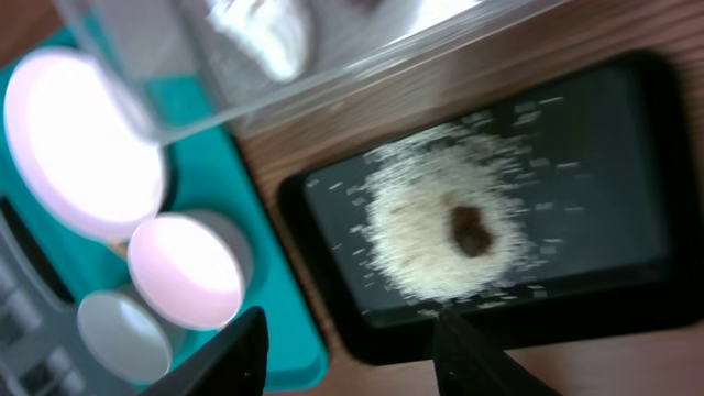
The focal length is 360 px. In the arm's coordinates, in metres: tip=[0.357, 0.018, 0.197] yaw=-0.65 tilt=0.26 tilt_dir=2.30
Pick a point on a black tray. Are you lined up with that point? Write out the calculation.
Black tray: at (614, 286)
Going straight down, the gripper lands at: (416, 147)
Error right in the image ≈ 0.160 m
Error up in the image ≈ -0.100 m
Image right, in the arm's axes = (cos(yaw), sin(yaw)) = (cos(-0.65), sin(-0.65)) = (0.796, -0.605)
Image up, in the arm's axes = (-sin(yaw), cos(yaw)) = (0.605, 0.796)
Move = error right · image right + error up · image up = 0.160 · (0.796, -0.605) + (-0.100) · (0.605, 0.796) = (0.067, -0.176) m
Target = tip + move = (0.357, 0.018) + (0.067, -0.176) = (0.424, -0.158) m
Distance to move = √(0.067² + (-0.176)²) = 0.188 m
Lined up (within 0.02 m)? 0.188 ≥ 0.02, so no
